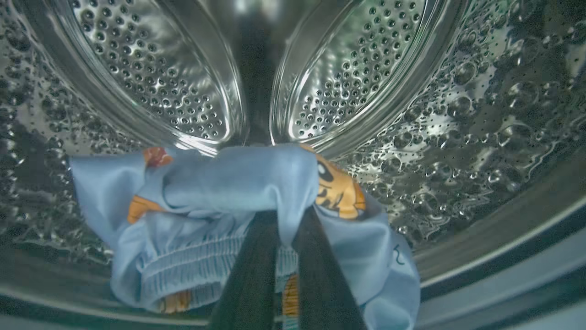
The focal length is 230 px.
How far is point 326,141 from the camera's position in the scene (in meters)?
0.359

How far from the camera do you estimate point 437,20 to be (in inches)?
10.23

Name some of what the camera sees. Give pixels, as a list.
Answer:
- blue garment (247, 183)

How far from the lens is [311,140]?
364 millimetres
